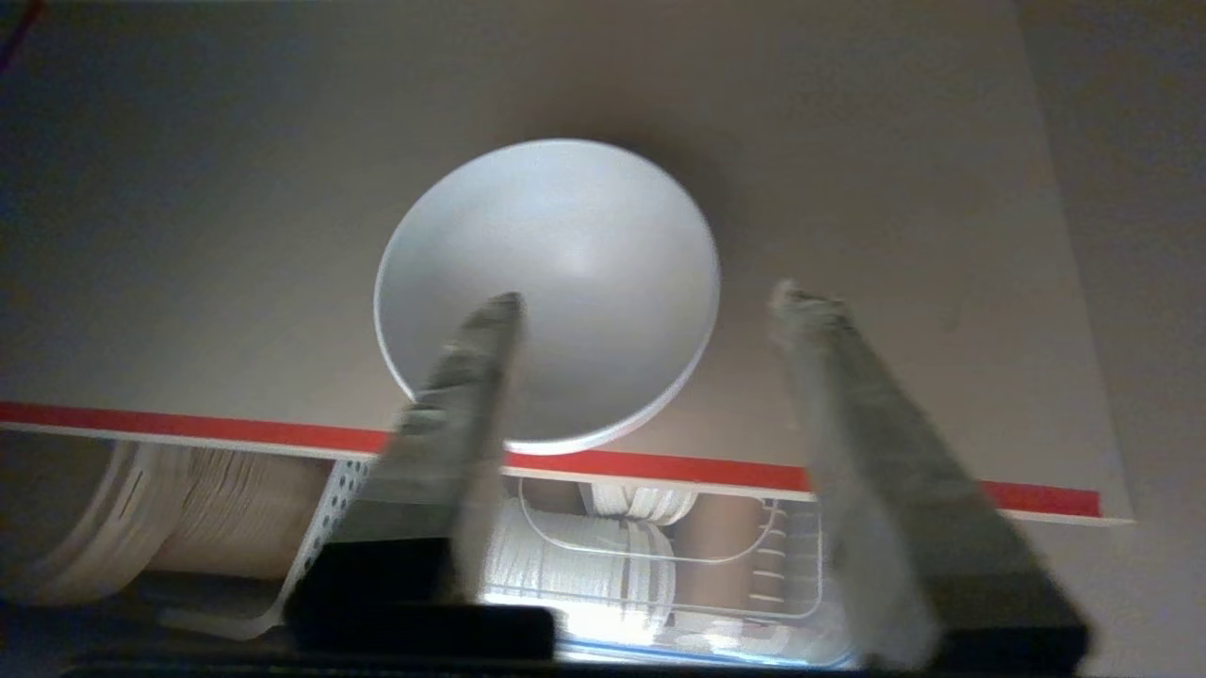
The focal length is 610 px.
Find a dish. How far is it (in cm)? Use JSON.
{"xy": [552, 273], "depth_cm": 26.0}
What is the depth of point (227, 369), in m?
0.272
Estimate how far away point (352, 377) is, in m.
0.269
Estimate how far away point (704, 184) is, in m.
0.298
